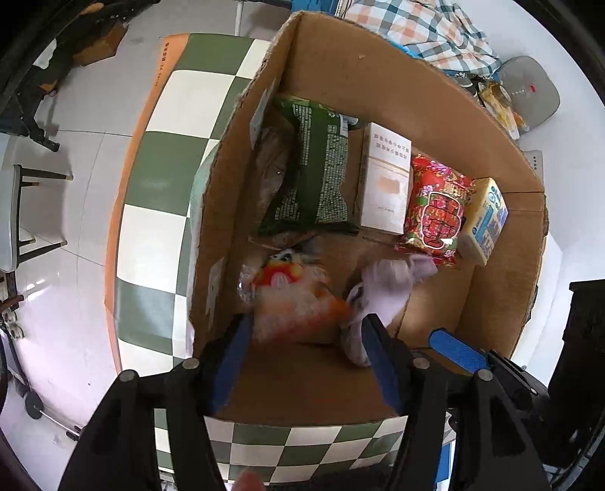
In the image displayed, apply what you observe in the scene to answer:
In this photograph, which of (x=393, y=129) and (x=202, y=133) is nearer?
(x=202, y=133)

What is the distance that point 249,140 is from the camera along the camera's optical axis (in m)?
0.13

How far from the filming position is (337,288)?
0.22 meters

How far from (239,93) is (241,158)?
0.11 meters

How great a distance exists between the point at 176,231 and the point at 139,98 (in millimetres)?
1056

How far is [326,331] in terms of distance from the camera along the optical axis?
22.1cm

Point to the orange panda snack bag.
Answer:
(295, 298)

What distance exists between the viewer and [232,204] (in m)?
0.15

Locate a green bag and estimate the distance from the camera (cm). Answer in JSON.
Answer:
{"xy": [317, 177], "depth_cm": 14.9}

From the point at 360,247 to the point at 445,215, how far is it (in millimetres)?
99

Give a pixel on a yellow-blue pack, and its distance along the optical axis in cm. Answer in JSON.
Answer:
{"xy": [485, 215], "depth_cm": 20.0}

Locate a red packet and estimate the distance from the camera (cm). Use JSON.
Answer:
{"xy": [434, 211], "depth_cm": 20.7}

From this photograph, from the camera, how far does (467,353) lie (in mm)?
133

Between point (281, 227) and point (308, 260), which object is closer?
point (281, 227)

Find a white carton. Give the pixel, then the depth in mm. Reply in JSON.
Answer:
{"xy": [385, 177], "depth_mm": 199}

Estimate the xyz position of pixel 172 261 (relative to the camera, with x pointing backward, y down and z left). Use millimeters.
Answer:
(-189, 5, 122)

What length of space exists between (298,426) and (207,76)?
0.30m

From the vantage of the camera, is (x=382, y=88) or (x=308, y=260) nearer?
(x=382, y=88)

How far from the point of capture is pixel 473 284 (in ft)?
0.88

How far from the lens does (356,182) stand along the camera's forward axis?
0.679 ft

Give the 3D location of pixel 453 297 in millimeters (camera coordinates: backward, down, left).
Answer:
(-265, 56, -202)

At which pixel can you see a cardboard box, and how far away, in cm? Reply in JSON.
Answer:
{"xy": [378, 71], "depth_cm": 12.3}

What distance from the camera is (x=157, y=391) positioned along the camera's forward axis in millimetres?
62
